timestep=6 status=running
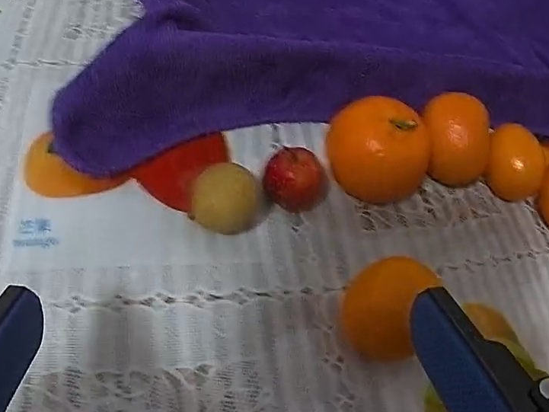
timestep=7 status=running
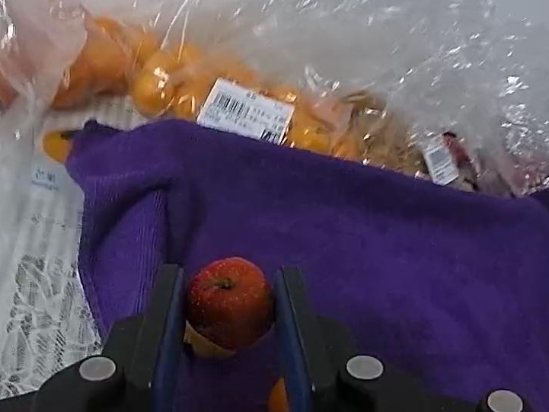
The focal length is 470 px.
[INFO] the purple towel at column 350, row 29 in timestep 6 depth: 26 cm
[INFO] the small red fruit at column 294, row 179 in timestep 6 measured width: 2 cm
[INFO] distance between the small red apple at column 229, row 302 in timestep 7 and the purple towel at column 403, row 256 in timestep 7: 20 cm
